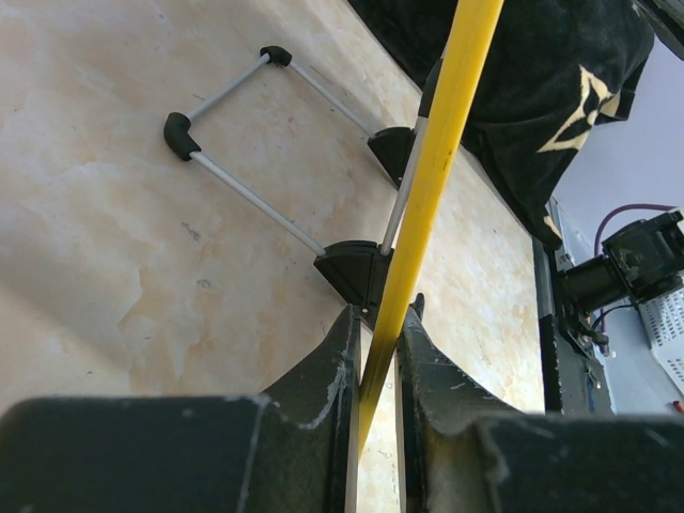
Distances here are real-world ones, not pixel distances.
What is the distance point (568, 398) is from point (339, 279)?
306 mm

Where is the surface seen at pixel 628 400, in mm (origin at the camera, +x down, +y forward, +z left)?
(190, 576, -378)

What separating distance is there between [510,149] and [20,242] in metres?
0.53

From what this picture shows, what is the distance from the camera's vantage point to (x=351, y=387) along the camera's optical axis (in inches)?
3.55

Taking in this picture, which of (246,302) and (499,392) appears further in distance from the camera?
(499,392)

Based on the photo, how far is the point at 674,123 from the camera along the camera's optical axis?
2.335 ft

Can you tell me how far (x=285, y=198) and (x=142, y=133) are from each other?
8.2 cm

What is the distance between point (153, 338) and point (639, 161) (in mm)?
853

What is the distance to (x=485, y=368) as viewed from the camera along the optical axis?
0.35 metres

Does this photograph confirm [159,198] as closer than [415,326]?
No

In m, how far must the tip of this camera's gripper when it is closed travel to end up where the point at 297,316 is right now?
0.09

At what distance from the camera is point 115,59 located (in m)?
0.23

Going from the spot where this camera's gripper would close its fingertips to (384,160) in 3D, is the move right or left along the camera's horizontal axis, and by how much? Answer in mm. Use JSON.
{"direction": "right", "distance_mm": 22}

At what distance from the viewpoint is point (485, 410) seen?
0.223ft

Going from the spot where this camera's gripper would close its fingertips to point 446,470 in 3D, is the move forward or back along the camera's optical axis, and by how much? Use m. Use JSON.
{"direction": "back", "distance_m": 0.100}

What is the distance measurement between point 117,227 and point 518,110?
1.623ft

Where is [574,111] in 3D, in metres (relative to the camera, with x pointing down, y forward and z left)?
(-0.174, 0.531, -0.279)

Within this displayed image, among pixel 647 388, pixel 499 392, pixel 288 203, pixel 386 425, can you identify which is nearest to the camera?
pixel 386 425

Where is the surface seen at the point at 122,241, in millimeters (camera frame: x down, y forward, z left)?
(-6, 186, 85)

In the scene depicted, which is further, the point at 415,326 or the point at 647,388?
the point at 647,388

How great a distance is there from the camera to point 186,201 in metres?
0.22

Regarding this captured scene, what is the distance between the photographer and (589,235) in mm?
865

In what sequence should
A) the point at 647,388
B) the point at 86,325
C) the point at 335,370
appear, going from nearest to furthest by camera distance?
the point at 335,370, the point at 86,325, the point at 647,388

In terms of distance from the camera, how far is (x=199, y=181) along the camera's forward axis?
0.23 metres

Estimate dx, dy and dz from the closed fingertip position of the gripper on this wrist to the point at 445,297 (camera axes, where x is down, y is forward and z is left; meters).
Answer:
(0.013, 0.207, -0.069)

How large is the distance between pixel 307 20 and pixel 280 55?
10.6 cm

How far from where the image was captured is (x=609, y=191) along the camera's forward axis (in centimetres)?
80.6
